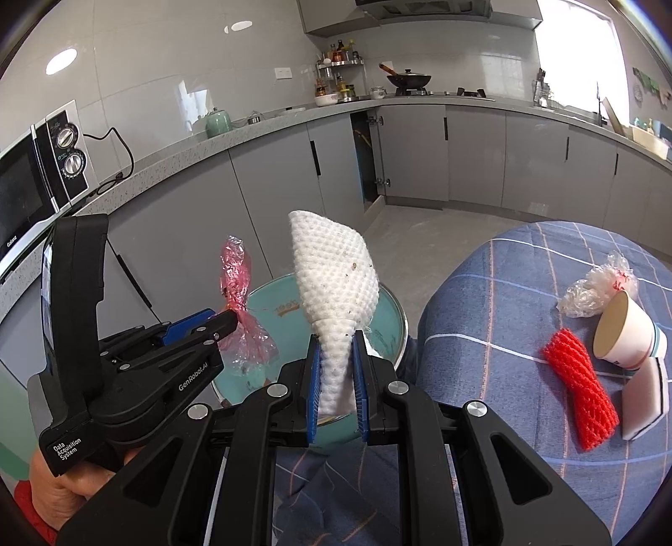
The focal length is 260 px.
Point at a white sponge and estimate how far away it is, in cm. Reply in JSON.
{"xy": [337, 279], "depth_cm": 13.0}
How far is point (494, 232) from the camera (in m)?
1.36
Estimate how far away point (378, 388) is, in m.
0.08
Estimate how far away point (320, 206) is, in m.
1.06
